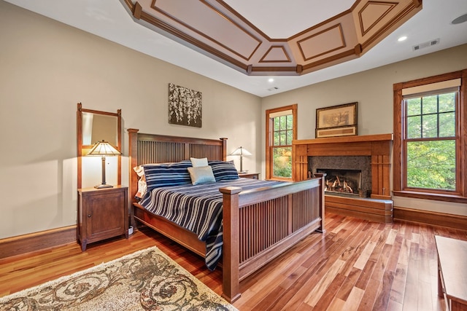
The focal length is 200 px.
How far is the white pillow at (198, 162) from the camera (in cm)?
354.1
